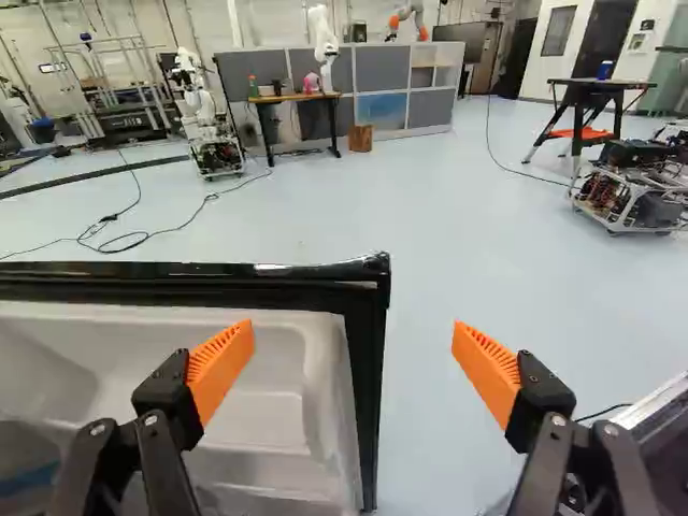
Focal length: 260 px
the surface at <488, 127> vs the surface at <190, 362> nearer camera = surface at <190, 362>
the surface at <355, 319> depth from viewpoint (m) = 0.21
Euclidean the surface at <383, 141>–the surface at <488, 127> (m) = 2.00
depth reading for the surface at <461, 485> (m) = 0.70
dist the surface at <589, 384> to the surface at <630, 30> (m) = 8.53
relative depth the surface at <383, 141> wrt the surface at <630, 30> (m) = -1.08
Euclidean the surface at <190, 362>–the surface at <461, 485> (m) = 0.88
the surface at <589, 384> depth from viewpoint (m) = 0.93
